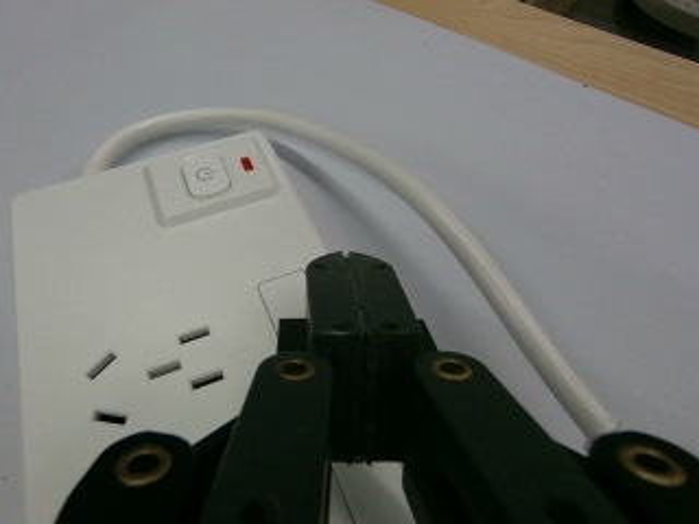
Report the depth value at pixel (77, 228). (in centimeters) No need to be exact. It's roughly 13 cm from the lens.
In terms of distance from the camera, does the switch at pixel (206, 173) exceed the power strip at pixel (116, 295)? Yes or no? yes
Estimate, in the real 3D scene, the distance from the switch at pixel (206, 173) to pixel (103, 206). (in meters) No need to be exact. I get 0.03 m.
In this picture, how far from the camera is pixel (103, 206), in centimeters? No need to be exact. Maybe 14 cm.
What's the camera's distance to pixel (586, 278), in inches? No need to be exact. Around 7 in.
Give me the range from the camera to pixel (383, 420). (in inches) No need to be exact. 3 in from the camera.
